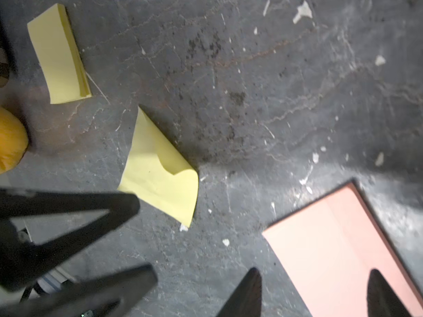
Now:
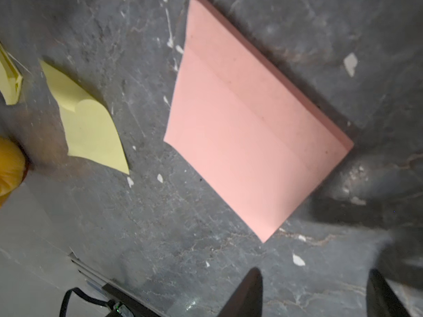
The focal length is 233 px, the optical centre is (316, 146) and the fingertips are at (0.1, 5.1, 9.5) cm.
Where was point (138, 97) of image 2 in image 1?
[242, 188]
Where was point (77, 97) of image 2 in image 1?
[177, 164]
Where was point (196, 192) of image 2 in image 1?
[263, 268]
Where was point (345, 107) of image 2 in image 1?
out of view
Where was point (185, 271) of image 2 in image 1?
[205, 311]
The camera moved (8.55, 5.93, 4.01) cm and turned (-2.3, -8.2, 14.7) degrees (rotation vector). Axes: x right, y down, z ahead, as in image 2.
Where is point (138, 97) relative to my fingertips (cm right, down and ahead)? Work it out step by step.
Same point in image 1: (242, 188)
Lens distortion: small
With the camera's turn undone = (242, 188) rotated by (2.3, 8.2, -14.7) degrees = (289, 190)
Shift in x = 289 - 138 = 151 px
Pixels from centre = 289 - 316 = -27 px
Depth = (focal length * move right - pixels from centre * move ahead) / shift = (233 * 8.55 - (-27) * 4.01) / 151 = (1992.15 - (-108.27)) / 151 = 2100.42 / 151 = 13.9 cm
Right of the camera ~ -10.6 cm
Down from the camera ~ -2.7 cm
From the fingertips = (right, down, depth) - fingertips = (-10.6, -2.7, 13.9) - (0.1, 5.1, 9.5) = (-10.7, -7.8, 4.4) cm
Between the fingers? no
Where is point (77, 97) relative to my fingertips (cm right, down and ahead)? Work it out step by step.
Same point in image 1: (177, 164)
Lens distortion: small
With the camera's turn undone = (177, 164) rotated by (2.3, 8.2, -14.7) degrees = (226, 182)
Shift in x = 226 - 77 = 149 px
Pixels from centre = 226 - 316 = -90 px
Depth = (focal length * move right - pixels from centre * move ahead) / shift = (233 * 8.55 - (-90) * 4.01) / 149 = (1992.15 - (-360.9)) / 149 = 2353.05 / 149 = 15.8 cm
Right of the camera ~ -16.3 cm
Down from the camera ~ -3.1 cm
From the fingertips = (right, down, depth) - fingertips = (-16.3, -3.1, 15.8) - (0.1, 5.1, 9.5) = (-16.4, -8.2, 6.3) cm
Between the fingers? no
